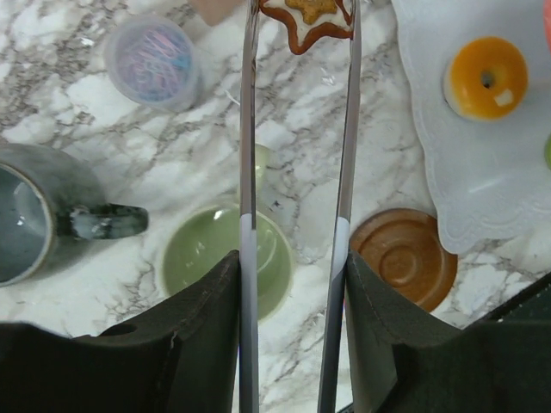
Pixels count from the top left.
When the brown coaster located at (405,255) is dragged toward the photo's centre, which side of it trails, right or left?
right
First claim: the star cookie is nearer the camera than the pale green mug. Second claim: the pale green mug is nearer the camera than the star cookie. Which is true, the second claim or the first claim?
the first claim
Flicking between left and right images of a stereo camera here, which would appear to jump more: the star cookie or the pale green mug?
the star cookie
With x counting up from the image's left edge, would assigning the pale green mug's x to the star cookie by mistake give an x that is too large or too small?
too small
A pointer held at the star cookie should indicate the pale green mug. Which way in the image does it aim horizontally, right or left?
left
